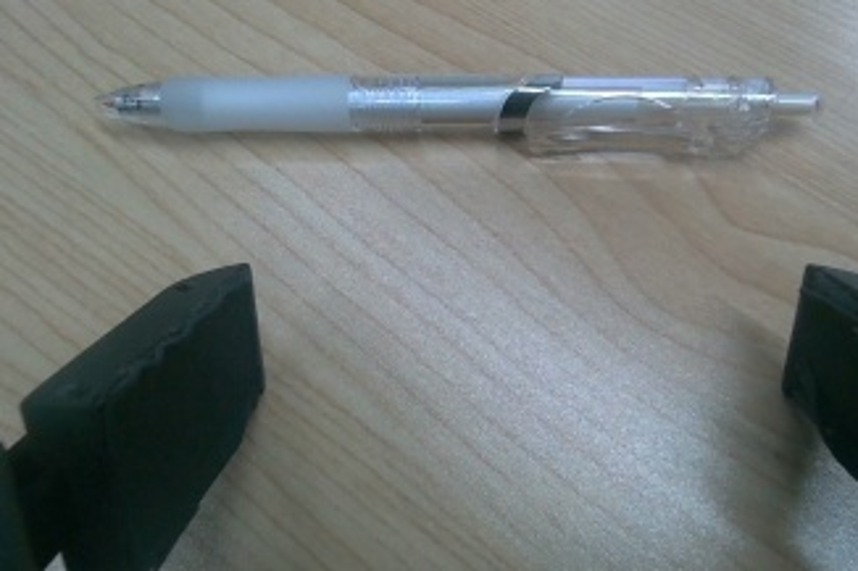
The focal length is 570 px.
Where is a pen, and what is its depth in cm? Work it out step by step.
Position in the image: (577, 114)
Opposite edges: (106, 114), (811, 114)
Size in the image = 811 - 106 = 705 px
Actual size: about 14.7 cm
Distance = focal length * actual size / size in the image = 570 * 14.7 / 705 = 11.9 cm
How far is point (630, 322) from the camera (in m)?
0.104
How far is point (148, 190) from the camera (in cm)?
11.7
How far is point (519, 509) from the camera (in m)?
0.090
